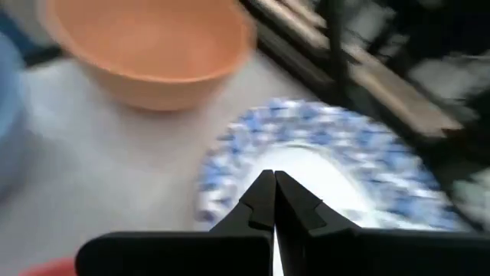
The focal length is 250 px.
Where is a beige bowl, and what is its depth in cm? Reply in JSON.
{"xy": [161, 49], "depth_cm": 25.3}
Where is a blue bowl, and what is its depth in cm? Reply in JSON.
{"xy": [12, 110], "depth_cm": 12.1}
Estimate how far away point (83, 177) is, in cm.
18.7
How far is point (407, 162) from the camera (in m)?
0.211
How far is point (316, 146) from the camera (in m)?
0.233
